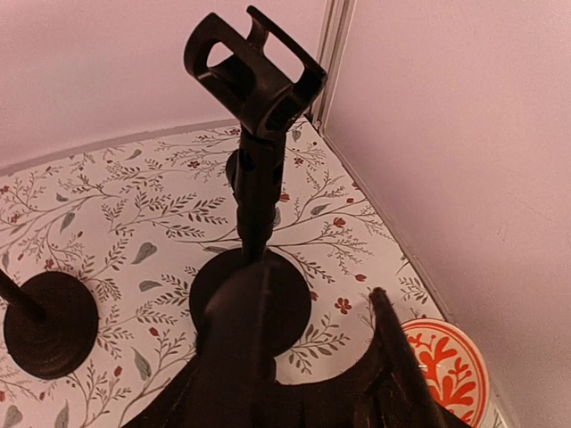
[INFO] depth to the orange patterned plate @ 451,375 (centimeters): 22
[INFO] point 125,119 depth value (centimeters): 41
[INFO] depth at the empty clip stand @ 254,97 (centimeters): 10
[INFO] camera-to-point 186,117 distance (centimeters): 46
[INFO] viewer distance to point 352,131 (centimeters): 47
[INFO] camera-to-point 222,77 distance (centimeters): 11
[INFO] range to point 195,182 (centimeters): 37
[INFO] 3D dist the orange patterned plate @ 451,375 to the empty clip stand @ 254,97 (centimeters): 27
